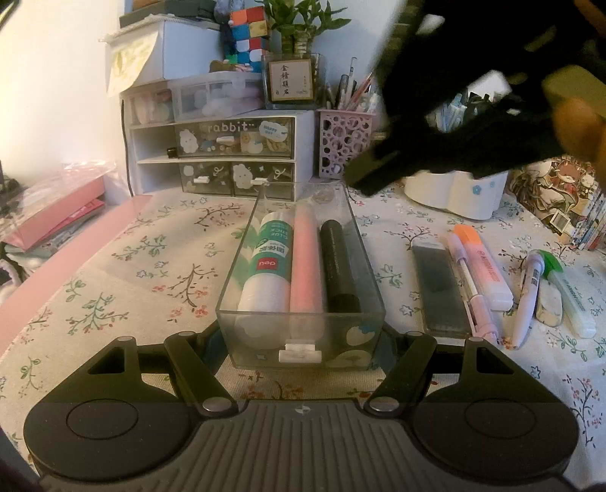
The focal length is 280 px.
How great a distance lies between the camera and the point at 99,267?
0.200m

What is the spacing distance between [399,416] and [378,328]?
62 mm

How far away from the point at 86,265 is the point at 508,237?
1.425ft

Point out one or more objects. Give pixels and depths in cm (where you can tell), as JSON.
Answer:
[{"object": "white pen", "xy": [528, 298], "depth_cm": 15.9}, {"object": "pink tube", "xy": [305, 261], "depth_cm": 16.5}, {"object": "lilac pen", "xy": [471, 287], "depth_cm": 17.9}, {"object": "green highlighter", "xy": [568, 291]}, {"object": "glue stick", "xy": [267, 261], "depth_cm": 16.3}, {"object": "orange highlighter", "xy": [482, 265], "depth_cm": 19.3}]

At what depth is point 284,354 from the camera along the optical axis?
12.4 cm

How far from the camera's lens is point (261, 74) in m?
0.307

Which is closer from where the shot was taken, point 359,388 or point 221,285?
point 359,388

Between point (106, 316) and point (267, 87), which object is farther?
point (267, 87)

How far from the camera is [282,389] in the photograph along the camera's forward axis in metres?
0.127

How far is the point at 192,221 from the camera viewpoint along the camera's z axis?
0.864ft

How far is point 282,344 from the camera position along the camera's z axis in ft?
0.405

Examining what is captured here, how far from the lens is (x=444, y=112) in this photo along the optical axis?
0.240 m

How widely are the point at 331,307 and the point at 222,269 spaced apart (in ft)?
0.321

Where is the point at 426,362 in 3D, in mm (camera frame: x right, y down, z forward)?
(37, 32, 75)

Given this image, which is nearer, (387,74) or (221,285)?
(387,74)

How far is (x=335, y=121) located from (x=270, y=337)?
0.999 feet

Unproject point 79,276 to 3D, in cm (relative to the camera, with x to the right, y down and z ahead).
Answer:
(-19.5, 1.8, 19.0)

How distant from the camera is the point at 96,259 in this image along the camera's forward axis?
21.0 cm
